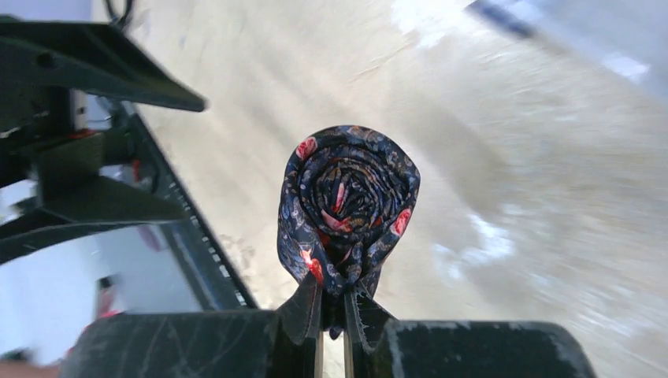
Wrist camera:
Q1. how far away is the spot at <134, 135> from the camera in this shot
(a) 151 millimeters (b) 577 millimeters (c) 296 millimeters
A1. b

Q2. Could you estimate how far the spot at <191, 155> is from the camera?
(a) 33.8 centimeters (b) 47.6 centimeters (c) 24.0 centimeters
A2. b

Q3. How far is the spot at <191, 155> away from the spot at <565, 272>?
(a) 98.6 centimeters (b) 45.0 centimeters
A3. b

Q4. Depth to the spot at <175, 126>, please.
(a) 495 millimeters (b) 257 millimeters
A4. a

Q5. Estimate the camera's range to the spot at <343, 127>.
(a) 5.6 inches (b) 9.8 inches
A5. a

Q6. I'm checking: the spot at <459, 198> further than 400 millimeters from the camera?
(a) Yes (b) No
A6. b

